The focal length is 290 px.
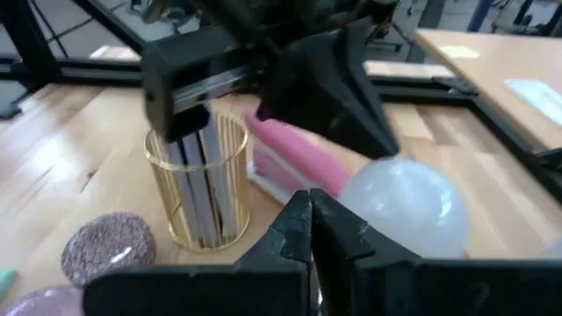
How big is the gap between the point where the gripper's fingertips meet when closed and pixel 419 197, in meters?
0.047

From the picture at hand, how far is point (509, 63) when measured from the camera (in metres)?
0.671

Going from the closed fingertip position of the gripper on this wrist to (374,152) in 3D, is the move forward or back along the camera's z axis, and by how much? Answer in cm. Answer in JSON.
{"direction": "forward", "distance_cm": 4.5}

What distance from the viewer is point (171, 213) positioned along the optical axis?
240mm

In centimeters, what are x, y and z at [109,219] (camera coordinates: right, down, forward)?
(-14.0, 5.1, 22.7)

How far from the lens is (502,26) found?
3198 millimetres

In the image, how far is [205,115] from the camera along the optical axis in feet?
0.512

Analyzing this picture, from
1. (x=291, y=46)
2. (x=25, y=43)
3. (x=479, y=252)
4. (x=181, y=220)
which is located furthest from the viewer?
(x=25, y=43)

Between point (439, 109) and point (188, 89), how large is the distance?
463 millimetres

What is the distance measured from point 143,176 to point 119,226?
0.350 feet

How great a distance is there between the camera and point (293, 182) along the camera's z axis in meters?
0.268

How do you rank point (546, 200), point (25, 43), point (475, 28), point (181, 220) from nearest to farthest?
point (181, 220)
point (546, 200)
point (25, 43)
point (475, 28)

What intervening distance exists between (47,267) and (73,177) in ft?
0.365

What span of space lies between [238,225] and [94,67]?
440 mm

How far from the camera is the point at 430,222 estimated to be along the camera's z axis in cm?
11.2

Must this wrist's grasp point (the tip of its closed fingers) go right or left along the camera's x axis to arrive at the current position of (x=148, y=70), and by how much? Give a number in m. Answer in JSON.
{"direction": "left", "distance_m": 0.063}

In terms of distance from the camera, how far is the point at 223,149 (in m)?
0.248

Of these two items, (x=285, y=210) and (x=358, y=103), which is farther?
(x=358, y=103)

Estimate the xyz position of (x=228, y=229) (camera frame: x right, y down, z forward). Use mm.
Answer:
(-48, 65, 251)

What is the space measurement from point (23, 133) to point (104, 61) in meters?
0.202

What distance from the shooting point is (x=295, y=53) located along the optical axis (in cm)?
13.3

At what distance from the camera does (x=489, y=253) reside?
0.865 feet

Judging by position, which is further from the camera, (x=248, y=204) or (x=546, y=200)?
(x=546, y=200)

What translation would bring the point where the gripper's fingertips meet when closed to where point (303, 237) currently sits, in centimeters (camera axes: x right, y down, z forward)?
(-0.6, 0.1, -4.1)

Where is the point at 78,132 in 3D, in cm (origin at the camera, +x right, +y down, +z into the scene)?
(-27.2, -3.2, 37.5)

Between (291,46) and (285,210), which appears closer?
(285,210)

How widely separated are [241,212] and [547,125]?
51.7cm
